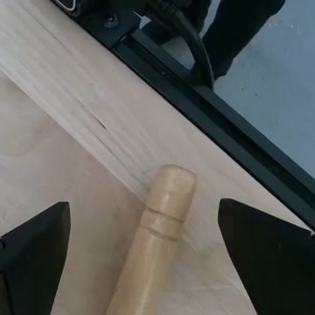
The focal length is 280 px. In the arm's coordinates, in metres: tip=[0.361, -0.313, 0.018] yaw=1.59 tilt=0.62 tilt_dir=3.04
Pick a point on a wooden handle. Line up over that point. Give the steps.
Wooden handle: at (153, 241)
Going straight down, the gripper lands at: (140, 210)
Error right in the image ≈ 0.005 m
Error up in the image ≈ -0.012 m
Image right, in the arm's axes = (cos(yaw), sin(yaw)) = (cos(1.59), sin(1.59)) = (-0.019, 1.000)
Image up, in the arm's axes = (-sin(yaw), cos(yaw)) = (-1.000, -0.019)
Move = error right × image right + error up × image up = 0.005 × (-0.019, 1.000) + (-0.012) × (-1.000, -0.019) = (0.012, 0.005) m
Goal = tip + move = (0.361, -0.313) + (0.012, 0.005) = (0.373, -0.308) m
Distance to move = √(0.012² + 0.005²) = 0.013 m
Lined up to begin with (within 0.02 m)? 0.013 < 0.02, so yes
